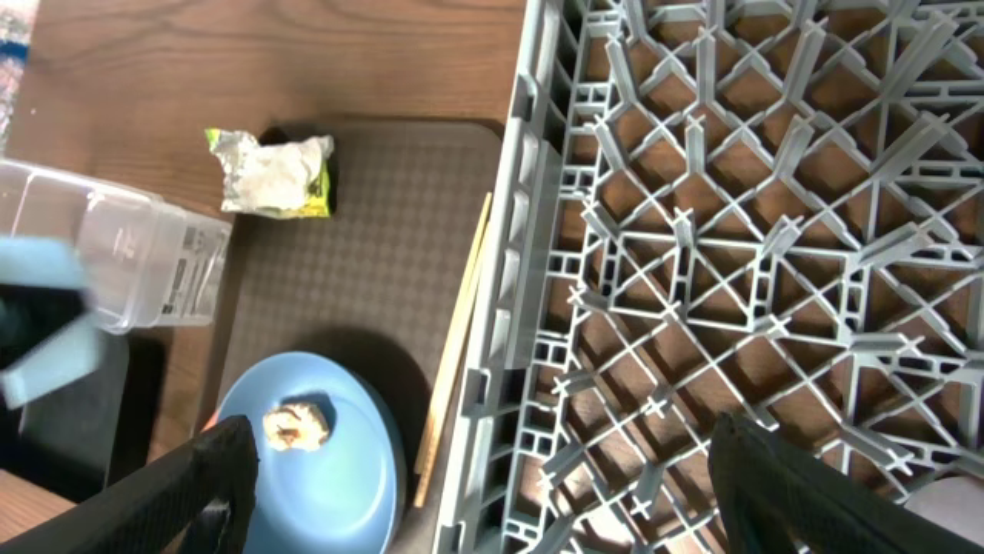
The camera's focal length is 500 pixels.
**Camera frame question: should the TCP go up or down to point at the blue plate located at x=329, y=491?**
Down, in the camera frame.

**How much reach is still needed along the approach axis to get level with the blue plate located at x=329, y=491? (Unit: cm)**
Estimated 25.2 cm.

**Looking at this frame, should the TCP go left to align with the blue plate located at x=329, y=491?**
yes

